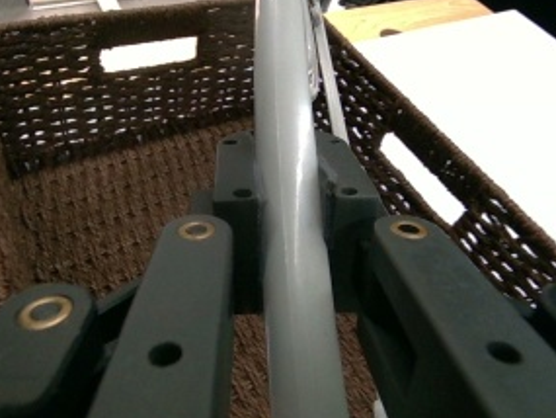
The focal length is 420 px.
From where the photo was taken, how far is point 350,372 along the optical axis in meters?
0.289

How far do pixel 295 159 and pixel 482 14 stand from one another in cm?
83.0

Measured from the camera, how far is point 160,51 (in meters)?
0.458

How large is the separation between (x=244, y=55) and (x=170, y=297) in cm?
34.9

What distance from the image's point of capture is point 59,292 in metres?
0.064

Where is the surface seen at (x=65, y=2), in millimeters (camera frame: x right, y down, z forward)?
(-816, -791, 1556)

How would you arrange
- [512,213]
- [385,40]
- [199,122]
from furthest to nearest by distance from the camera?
[385,40] > [199,122] > [512,213]

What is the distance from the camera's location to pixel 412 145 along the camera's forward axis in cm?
29.9

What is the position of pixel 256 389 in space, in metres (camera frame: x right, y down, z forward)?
(-0.014, 0.115, 0.268)

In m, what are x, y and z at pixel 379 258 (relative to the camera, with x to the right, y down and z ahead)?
(0.019, 0.009, 0.081)

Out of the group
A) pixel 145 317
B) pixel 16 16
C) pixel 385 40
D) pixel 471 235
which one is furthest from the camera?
pixel 16 16

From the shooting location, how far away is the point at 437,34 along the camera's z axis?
62.7cm

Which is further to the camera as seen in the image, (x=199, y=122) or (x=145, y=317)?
(x=199, y=122)

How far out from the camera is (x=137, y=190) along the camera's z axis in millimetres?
336

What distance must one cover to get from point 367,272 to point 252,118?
1.151ft

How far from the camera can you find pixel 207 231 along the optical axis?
0.082 meters

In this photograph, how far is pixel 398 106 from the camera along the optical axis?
0.300 meters

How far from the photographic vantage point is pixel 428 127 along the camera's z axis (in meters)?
0.285

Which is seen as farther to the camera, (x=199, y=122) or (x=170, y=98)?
(x=199, y=122)

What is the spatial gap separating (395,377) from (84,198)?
30.2 cm

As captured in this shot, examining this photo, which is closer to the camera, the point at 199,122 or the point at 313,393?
the point at 313,393

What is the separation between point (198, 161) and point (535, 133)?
16.13 inches

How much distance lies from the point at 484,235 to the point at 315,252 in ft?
0.714
